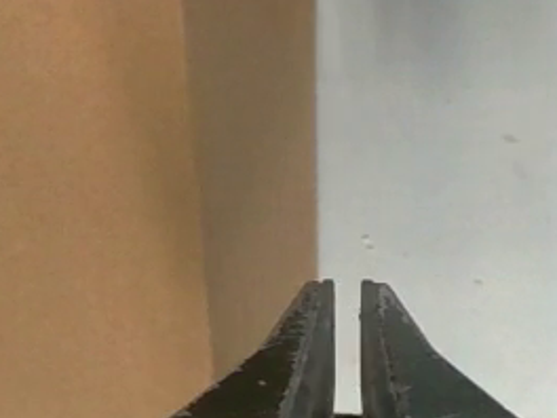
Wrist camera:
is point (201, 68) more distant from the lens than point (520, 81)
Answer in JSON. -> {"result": false}
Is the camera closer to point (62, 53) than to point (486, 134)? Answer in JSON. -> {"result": true}
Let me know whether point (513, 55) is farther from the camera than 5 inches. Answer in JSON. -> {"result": true}
